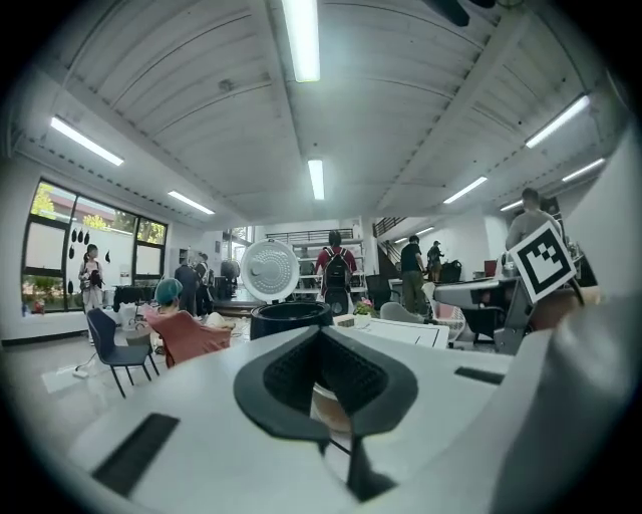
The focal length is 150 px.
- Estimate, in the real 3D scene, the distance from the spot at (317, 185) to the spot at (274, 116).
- Estimated: 1.22 metres.
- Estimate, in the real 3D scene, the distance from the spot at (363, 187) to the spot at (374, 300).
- Estimated: 2.37 metres.
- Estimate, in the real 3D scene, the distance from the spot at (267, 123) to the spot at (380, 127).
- Estimated: 1.44 metres.
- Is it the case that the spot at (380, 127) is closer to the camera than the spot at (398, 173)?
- yes
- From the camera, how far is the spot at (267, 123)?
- The depth is 1.44 metres.
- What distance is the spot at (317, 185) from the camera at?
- I'd estimate 2.38 metres.
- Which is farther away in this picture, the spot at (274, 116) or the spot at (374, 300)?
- It would be the spot at (374, 300).
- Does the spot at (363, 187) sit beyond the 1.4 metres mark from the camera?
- yes
